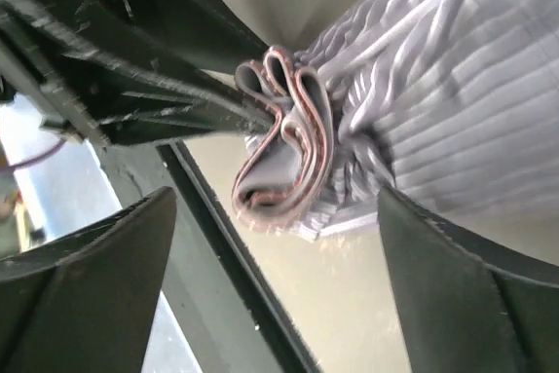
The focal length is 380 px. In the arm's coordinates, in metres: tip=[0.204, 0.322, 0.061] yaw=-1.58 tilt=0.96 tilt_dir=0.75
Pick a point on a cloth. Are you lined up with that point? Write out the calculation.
Cloth: at (458, 76)
Going straight down, the gripper lands at: (279, 193)
Error right in the picture ≈ 0.058 m
Error up in the picture ≈ 0.049 m
Picture right, in the arm's axes = (cos(yaw), sin(yaw)) = (cos(-1.58), sin(-1.58)) = (-0.009, -1.000)
Picture up, in the arm's axes = (-sin(yaw), cos(yaw)) = (1.000, -0.009)
Move = error right × picture right + error up × picture up = 0.058 × (-0.009, -1.000) + 0.049 × (1.000, -0.009) = (0.048, -0.058) m
Target = tip + move = (0.204, 0.322) + (0.048, -0.058) = (0.252, 0.264) m
Length of the move = √(0.048² + (-0.058)²) = 0.075 m
Lined up (within 0.02 m)? 0.075 ≥ 0.02, so no
